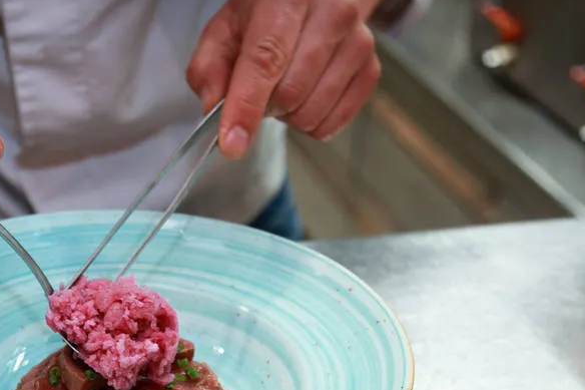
Straight-line distance, the scoop of pink granita @ (x=117, y=329) to the plated dish @ (x=222, y=303): 101 millimeters.
From where the picture was taken, the scoop of pink granita @ (x=117, y=329) is about 731 millimeters away.
The depth of the plated dish @ (x=222, y=303) is 814 millimeters.
The spot at (x=49, y=91) lies at roughly 881 millimeters from the camera.
Of the spot at (x=545, y=127) and the spot at (x=465, y=283), the one sitting further away is the spot at (x=545, y=127).
Seen from the camera, the spot at (x=550, y=313) lies at a depth of 839 millimeters.
